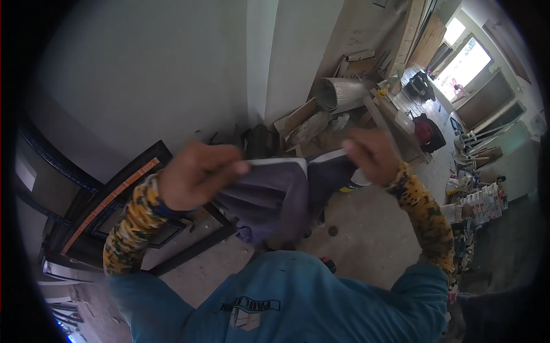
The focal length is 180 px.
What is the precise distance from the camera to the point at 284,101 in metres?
0.987

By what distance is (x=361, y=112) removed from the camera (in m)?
1.873

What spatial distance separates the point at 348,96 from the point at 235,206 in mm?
1542

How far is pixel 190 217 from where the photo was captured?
1.208 m

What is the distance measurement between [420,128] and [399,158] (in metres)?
1.566

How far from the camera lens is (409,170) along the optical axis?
9.11 inches

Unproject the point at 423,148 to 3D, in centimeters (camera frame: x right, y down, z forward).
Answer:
(137.8, -26.7, 131.9)

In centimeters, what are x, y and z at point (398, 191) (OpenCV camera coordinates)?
(18.1, 2.6, 23.3)

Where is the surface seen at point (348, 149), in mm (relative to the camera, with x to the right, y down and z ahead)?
(85, -34, 219)

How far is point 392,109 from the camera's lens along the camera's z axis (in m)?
1.372

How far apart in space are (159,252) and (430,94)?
4.094m

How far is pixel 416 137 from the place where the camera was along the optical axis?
4.297 ft

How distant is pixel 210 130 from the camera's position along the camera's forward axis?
1.150m

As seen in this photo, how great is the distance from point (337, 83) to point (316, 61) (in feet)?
1.735

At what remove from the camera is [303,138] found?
61.11 inches

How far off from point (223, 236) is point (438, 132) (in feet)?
7.197

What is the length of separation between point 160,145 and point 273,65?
59.2 cm

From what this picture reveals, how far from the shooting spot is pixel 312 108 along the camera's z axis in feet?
4.856
